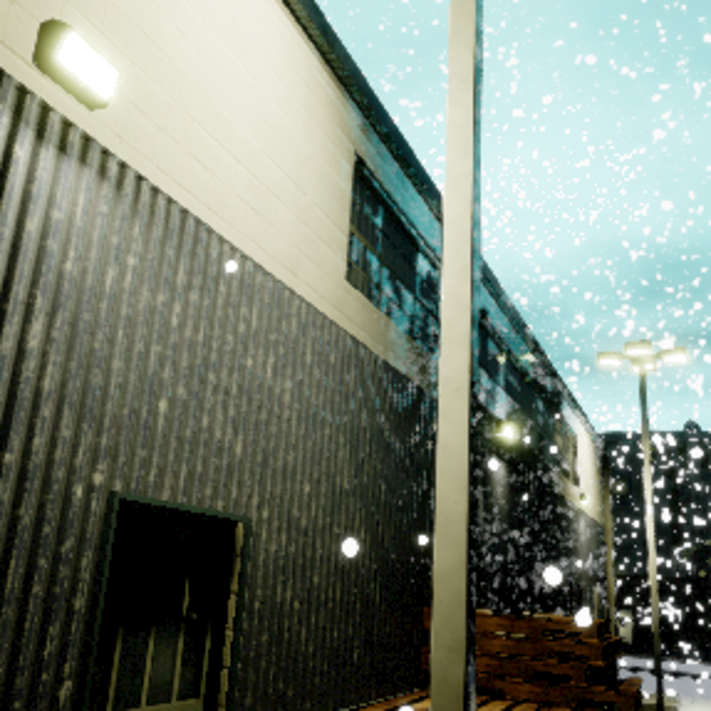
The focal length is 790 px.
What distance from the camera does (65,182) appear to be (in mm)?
4357

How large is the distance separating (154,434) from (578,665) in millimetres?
5839

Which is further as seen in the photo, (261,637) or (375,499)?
(375,499)

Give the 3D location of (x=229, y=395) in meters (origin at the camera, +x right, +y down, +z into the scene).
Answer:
(-0.94, 0.27, 5.83)

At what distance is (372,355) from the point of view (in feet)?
27.9

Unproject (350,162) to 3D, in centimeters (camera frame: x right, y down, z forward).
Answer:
(-7, -205, 820)

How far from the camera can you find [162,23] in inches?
207

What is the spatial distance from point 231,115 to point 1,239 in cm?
260

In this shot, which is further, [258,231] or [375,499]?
[375,499]

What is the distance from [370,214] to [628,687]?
5.92m

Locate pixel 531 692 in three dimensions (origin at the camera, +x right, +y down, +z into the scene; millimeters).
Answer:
(1881, 3599, 8797)

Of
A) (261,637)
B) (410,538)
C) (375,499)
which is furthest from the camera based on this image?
(410,538)

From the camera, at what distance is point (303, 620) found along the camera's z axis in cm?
675

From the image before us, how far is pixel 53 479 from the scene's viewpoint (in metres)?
4.20

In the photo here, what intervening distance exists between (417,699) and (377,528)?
6.02 ft

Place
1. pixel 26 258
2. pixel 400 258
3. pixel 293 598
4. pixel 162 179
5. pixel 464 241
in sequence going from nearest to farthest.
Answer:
pixel 26 258 → pixel 464 241 → pixel 162 179 → pixel 293 598 → pixel 400 258

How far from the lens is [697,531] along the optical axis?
58.6 meters

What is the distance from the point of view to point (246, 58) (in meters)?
6.29

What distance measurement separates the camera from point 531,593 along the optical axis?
15.4 m

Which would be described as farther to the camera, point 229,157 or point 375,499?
point 375,499

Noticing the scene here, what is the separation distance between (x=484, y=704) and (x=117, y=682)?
201 inches

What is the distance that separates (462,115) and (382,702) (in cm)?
583

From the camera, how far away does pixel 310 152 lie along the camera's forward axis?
732cm
